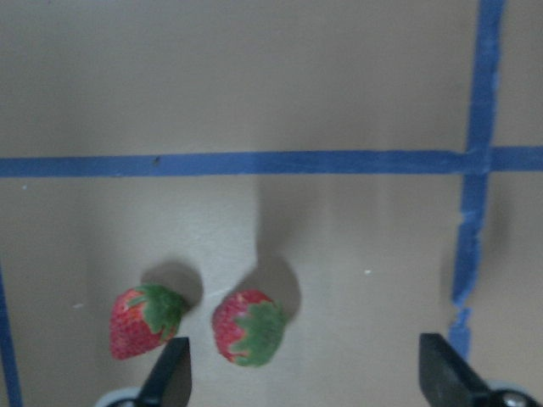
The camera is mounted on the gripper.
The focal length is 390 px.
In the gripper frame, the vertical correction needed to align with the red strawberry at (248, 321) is 1.0 centimetres up.
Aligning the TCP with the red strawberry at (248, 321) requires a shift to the left.
